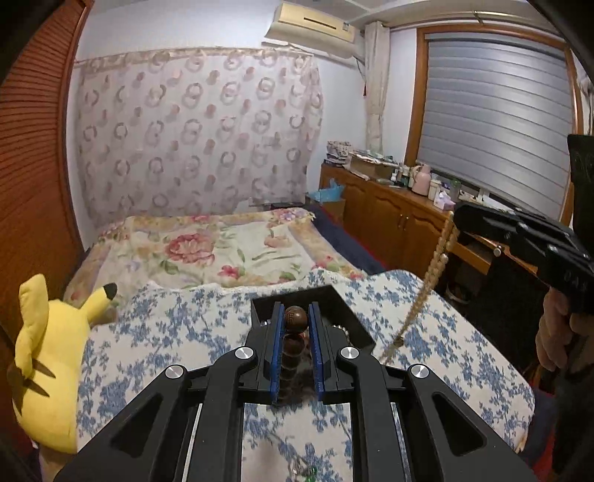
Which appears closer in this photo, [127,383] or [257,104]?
[127,383]

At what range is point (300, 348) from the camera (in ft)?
0.380

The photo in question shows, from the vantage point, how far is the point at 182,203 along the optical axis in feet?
6.012

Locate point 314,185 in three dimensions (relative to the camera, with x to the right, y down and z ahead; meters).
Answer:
(0.188, -0.699, 2.328)

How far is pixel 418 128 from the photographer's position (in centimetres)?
159.3

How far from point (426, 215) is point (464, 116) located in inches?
37.91

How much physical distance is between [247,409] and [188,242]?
0.999 metres

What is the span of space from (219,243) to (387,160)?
4.919 ft

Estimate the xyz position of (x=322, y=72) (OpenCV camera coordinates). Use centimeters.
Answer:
(24.6, -174.6, 170.4)

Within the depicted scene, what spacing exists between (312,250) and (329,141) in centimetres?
154.8

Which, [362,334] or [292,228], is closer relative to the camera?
[362,334]

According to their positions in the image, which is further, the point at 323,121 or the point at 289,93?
the point at 323,121

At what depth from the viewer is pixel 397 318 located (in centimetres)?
37.2

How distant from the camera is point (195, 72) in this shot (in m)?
1.294

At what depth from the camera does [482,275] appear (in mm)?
1159

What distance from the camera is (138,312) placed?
52.8 centimetres

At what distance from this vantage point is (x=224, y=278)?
85.0cm

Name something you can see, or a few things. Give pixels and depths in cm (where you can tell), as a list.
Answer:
- dark wooden bead bracelet (295, 318)
- rose-patterned blanket (223, 248): 104.7 cm
- blue-flowered bedspread (167, 334): 28.8 cm
- yellow plush toy (45, 356)
- ring-patterned curtain (193, 134)
- wooden cabinet (394, 219): 154.0 cm
